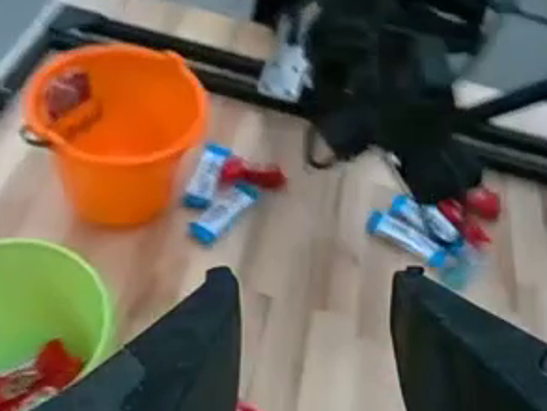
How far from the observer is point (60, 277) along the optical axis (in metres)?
0.481

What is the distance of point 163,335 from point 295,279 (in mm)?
560

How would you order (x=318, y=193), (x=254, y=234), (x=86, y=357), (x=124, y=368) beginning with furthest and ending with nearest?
(x=318, y=193), (x=254, y=234), (x=86, y=357), (x=124, y=368)

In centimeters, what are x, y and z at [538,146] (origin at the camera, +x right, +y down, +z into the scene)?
(36.2, -8.1, 82.8)

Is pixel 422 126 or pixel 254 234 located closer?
pixel 422 126

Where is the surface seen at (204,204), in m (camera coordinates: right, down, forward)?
(-0.077, -0.001, 0.670)

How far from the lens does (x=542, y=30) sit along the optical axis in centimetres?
284.4

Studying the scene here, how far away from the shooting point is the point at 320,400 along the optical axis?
554 mm

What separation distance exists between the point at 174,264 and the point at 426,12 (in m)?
0.341

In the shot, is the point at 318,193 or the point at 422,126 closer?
the point at 422,126

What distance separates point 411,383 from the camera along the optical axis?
9.6 cm

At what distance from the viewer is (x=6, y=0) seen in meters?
2.206

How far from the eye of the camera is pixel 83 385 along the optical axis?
6.6cm

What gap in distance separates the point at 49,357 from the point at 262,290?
0.700ft

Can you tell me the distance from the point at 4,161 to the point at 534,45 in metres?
2.640

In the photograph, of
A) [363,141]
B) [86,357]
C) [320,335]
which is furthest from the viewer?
[320,335]

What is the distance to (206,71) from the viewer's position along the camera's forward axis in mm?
806

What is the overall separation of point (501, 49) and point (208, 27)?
6.997 ft

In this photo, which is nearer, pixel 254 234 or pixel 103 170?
pixel 103 170

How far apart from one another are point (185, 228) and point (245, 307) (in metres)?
0.111

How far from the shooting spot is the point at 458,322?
0.084 m

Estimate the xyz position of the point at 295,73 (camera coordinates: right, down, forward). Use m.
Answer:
(0.030, -0.179, 0.821)

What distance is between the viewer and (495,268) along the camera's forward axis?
2.285 ft
